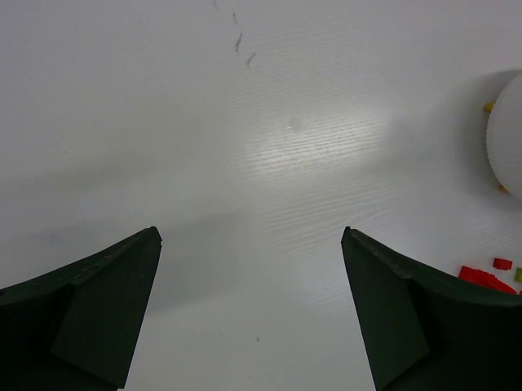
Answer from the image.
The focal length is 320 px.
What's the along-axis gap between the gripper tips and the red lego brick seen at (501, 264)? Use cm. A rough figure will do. About 8 cm.
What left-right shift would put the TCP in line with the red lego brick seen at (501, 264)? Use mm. It comes to 266 mm right.
